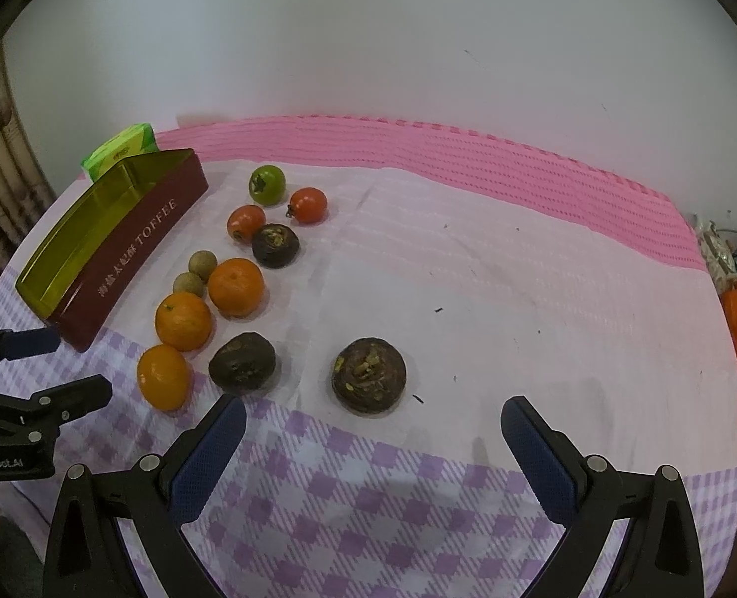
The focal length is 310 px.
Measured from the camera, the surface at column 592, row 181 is 30.9 cm away.
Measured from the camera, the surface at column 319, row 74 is 35.6 cm away.
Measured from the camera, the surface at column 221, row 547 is 11.2 cm away.
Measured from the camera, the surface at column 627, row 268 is 23.1 cm away.
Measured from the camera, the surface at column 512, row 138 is 36.0 cm away.
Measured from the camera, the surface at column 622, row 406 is 15.4 cm away.
